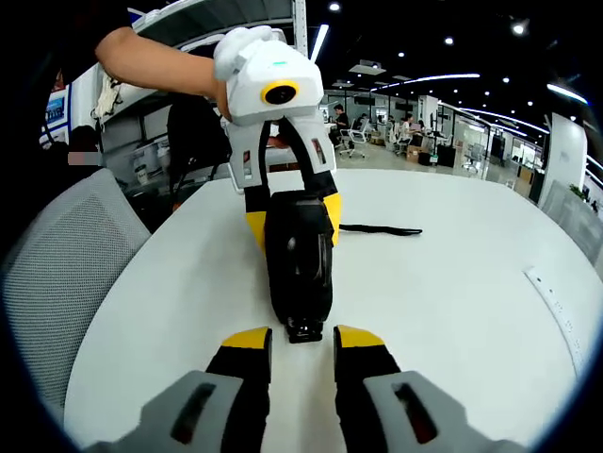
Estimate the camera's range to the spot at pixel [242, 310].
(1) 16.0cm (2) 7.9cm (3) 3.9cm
(1)
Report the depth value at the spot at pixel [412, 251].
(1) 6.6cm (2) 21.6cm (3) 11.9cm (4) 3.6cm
(2)
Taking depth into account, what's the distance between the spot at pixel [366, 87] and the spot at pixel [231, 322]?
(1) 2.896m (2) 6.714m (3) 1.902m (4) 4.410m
(2)
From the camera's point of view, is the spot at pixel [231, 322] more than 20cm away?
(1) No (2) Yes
(1)
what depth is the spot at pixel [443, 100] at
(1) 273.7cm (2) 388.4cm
(2)
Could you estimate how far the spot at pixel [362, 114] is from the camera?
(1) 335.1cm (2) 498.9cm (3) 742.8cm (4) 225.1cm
(2)
